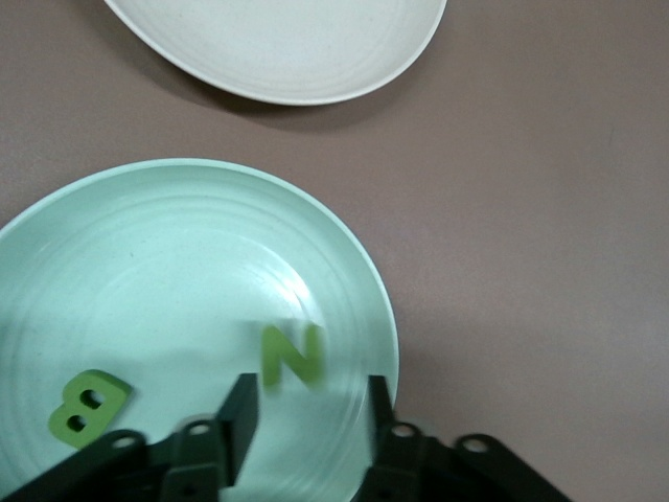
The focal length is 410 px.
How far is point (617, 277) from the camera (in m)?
0.31
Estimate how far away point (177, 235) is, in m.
0.20
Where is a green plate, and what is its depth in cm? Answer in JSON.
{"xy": [147, 274], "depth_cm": 19.4}
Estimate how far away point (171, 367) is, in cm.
19.8
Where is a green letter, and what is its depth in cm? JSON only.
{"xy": [94, 396], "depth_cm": 18.4}
